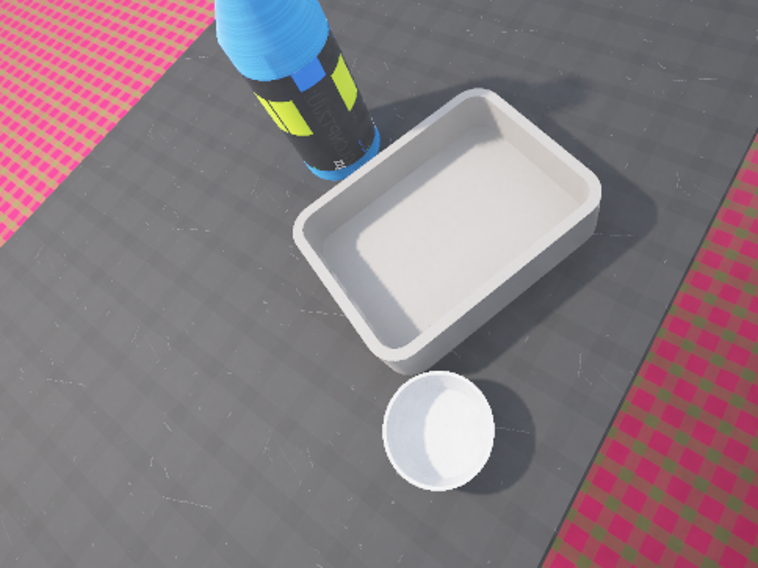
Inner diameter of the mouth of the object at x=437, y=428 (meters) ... 0.064 m
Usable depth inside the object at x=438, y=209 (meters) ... 0.035 m
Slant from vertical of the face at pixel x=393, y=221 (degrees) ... 90°
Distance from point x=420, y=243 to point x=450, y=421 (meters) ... 0.130 m
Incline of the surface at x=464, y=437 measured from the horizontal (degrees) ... 0°
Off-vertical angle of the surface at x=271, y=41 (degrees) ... 28°
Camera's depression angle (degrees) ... 63°
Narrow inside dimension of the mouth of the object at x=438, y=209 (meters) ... 0.126 m
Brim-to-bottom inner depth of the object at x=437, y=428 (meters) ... 0.022 m
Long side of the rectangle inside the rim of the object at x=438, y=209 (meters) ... 0.173 m
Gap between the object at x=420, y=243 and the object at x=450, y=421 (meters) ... 0.008 m
